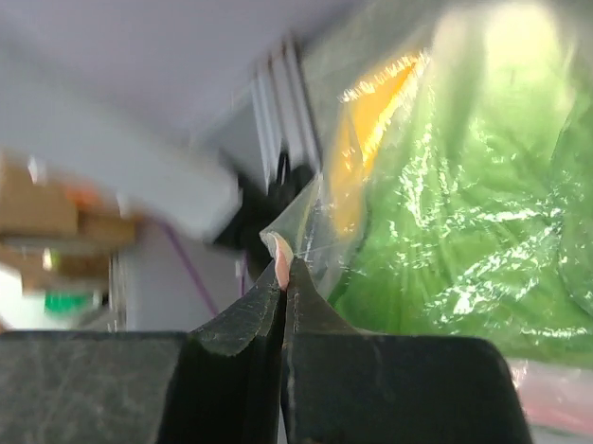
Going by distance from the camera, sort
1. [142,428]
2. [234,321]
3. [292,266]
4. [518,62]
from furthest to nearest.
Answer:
[518,62]
[292,266]
[234,321]
[142,428]

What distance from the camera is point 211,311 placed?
0.55 m

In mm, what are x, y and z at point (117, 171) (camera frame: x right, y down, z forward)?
(-121, -34, 253)

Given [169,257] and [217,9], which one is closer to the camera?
[217,9]

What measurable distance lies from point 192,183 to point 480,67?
0.24 m

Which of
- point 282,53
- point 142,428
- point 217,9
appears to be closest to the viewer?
point 142,428

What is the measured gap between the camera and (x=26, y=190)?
0.59 m

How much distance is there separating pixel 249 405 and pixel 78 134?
0.728 feet

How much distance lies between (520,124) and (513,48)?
0.204 ft

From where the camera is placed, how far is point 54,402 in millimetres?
31

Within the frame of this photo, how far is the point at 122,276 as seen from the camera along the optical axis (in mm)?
756

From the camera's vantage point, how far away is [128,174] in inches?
10.14

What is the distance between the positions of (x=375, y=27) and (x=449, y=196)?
258 mm

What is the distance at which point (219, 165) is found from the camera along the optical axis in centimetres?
31.6

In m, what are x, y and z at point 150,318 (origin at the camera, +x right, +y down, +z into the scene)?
(-0.259, 0.171, 0.660)

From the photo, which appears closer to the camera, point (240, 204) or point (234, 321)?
point (234, 321)

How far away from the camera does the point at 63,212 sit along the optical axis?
2.063 feet

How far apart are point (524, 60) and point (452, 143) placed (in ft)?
0.26

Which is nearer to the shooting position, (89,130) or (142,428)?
(142,428)

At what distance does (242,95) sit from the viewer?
0.58 metres

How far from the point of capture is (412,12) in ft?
1.32

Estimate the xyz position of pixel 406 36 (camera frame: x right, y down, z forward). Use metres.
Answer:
(0.121, -0.203, 0.401)

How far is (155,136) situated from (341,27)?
0.33 m
